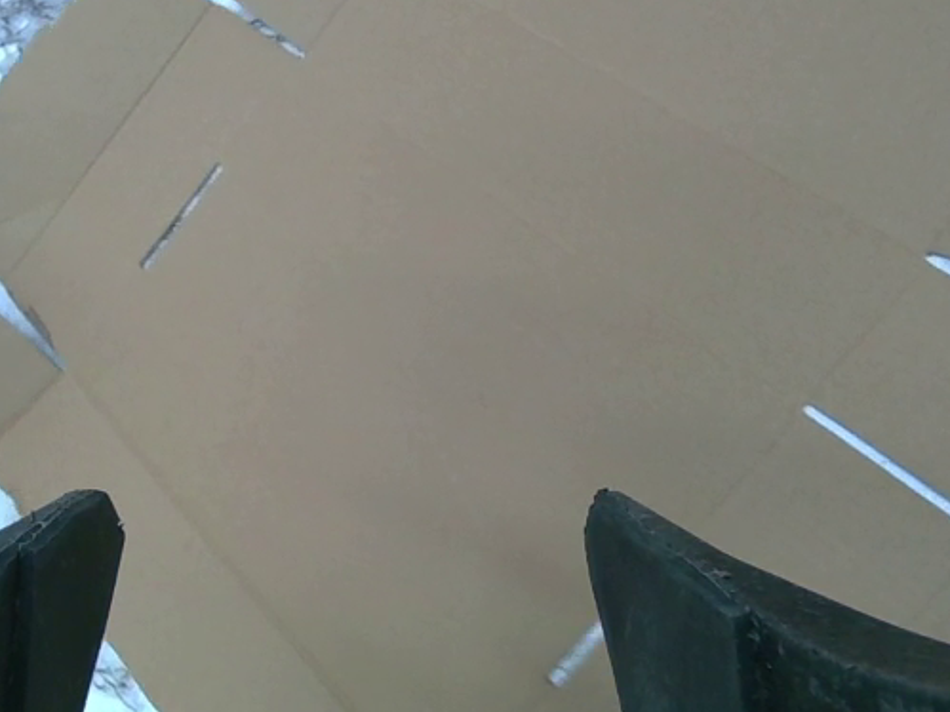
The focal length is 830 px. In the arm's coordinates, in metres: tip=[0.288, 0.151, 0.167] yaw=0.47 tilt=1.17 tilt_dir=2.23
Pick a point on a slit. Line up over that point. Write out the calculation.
Slit: at (151, 256)
Where the gripper would land: (550, 561)
Error right in the picture ≈ -0.179 m
Error up in the picture ≈ 0.147 m
Picture right, in the arm's axes = (cos(yaw), sin(yaw)) = (cos(0.47), sin(0.47)) = (0.892, 0.453)
Picture up, in the arm's axes = (-sin(yaw), cos(yaw)) = (-0.453, 0.892)
Move = error right * picture right + error up * picture up = -0.179 * (0.892, 0.453) + 0.147 * (-0.453, 0.892) = (-0.226, 0.050) m
Target = tip + move = (0.288, 0.151) + (-0.226, 0.050) = (0.062, 0.201) m
Length of the move = sqrt((-0.226)^2 + 0.050^2) = 0.231 m
Lined up before the move (within 0.02 m)? 0.231 >= 0.02, so no
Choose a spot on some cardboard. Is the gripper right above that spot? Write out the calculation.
Cardboard: at (560, 225)
Where the gripper would land: (550, 561)
Error right in the picture ≈ 0.012 m
Error up in the picture ≈ 0.122 m
Picture right, in the arm's axes = (cos(yaw), sin(yaw)) = (cos(0.47), sin(0.47)) = (0.892, 0.453)
Picture up, in the arm's axes = (-sin(yaw), cos(yaw)) = (-0.453, 0.892)
Move = error right * picture right + error up * picture up = 0.012 * (0.892, 0.453) + 0.122 * (-0.453, 0.892) = (-0.045, 0.114) m
Target = tip + move = (0.288, 0.151) + (-0.045, 0.114) = (0.243, 0.265) m
Length of the move = sqrt((-0.045)^2 + 0.114^2) = 0.123 m
Lined up (within 0.02 m)? 0.123 >= 0.02, so no
